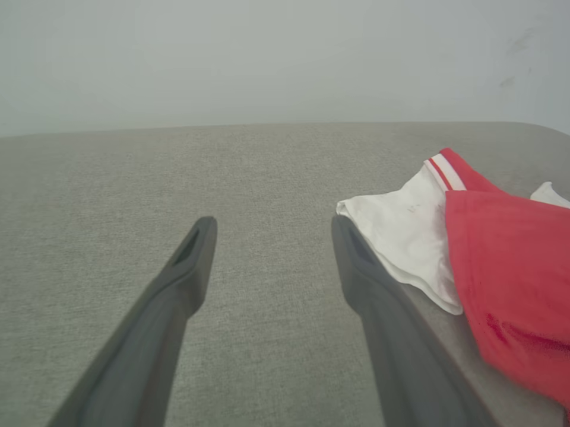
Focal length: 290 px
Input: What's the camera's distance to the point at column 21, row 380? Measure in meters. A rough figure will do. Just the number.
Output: 0.16
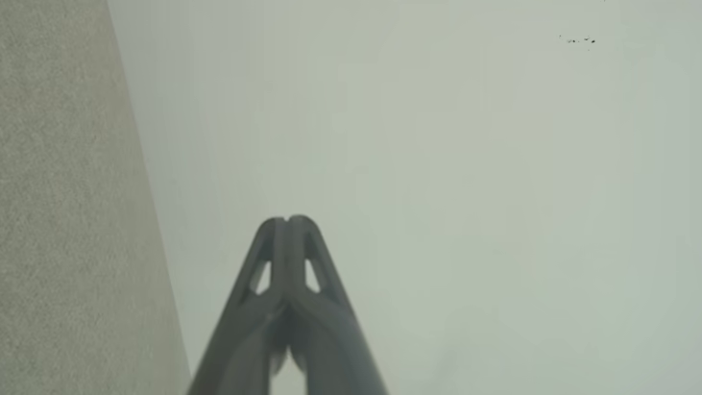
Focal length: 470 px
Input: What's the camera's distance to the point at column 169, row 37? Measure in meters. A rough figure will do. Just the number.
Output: 0.55
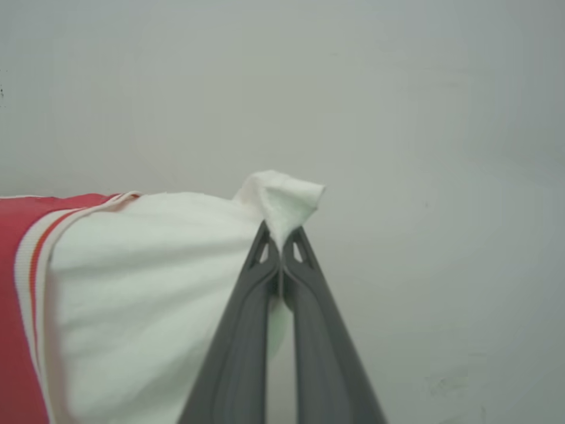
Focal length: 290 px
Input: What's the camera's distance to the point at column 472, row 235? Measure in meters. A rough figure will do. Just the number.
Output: 0.40
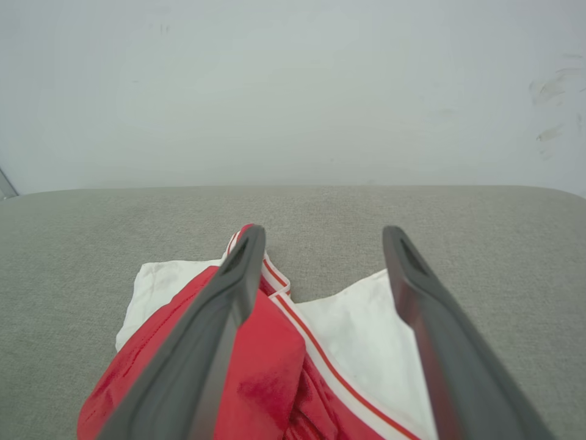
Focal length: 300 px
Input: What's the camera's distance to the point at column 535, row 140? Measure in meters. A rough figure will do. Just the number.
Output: 0.55
